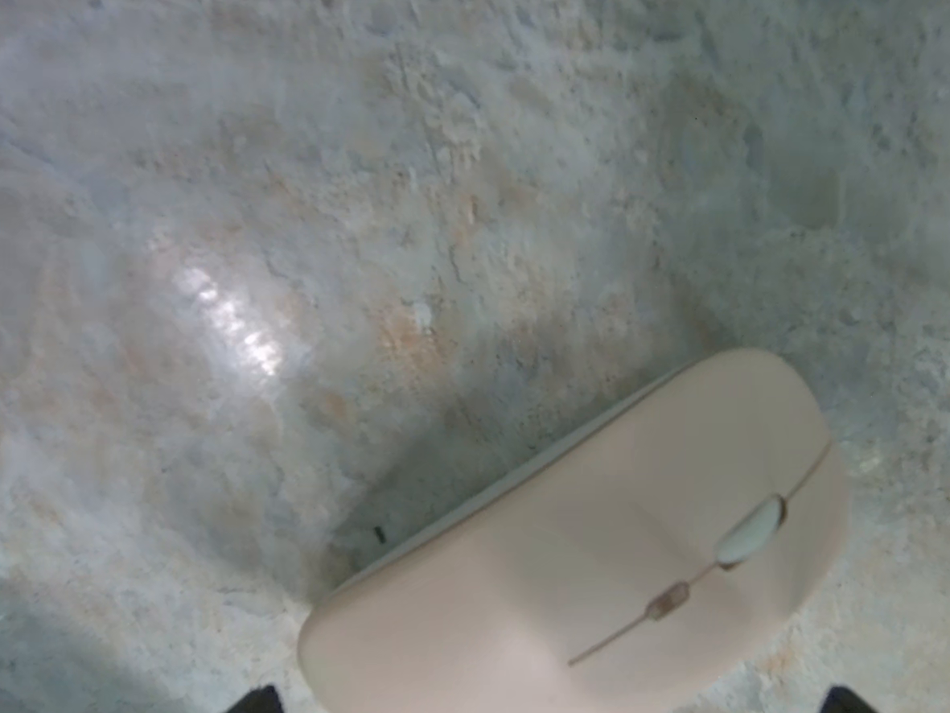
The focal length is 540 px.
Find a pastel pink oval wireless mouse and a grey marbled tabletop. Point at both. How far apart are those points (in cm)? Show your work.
Pastel pink oval wireless mouse: pixel (581, 578), depth ~ 9.5 cm
Grey marbled tabletop: pixel (119, 201), depth ~ 8.5 cm
Gap in the image plane ~ 9.3 cm
Depth gap = 9.5 - 8.5 = 1.0 cm
Distance = sqrt(gap in the image plane**2 + depth gap**2) = sqrt(9.3**2 + 1.0**2) = 9.4 cm
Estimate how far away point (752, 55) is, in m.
0.090
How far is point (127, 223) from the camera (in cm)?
8.6
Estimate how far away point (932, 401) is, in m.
0.117
